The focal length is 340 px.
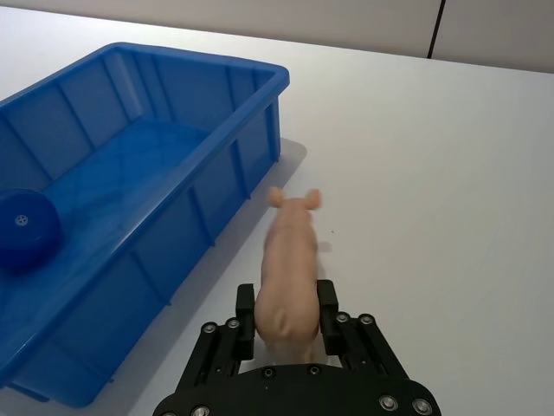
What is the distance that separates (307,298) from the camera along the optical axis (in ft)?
0.51

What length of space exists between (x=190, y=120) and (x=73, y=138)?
0.10 m

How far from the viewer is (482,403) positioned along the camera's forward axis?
15.8 cm

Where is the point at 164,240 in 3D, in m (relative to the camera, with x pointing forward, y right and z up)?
(0.178, -0.058, -0.017)

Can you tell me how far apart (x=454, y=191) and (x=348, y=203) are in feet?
0.26

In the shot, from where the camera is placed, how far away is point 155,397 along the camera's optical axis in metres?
0.17

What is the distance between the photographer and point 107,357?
0.546ft

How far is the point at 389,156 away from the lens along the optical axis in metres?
0.28

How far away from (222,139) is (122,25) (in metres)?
0.48

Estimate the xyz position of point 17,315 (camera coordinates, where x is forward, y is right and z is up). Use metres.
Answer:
(0.205, -0.156, -0.065)

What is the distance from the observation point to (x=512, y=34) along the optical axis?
0.35 m

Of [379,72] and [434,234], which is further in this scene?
[379,72]

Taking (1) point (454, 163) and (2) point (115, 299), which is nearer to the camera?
(2) point (115, 299)

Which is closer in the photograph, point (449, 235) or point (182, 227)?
point (182, 227)

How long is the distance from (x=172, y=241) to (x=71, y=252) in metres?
0.10

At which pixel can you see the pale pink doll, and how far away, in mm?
(291,260), 168 mm

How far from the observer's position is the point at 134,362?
18.0cm

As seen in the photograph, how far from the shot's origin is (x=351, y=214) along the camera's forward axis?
242 millimetres
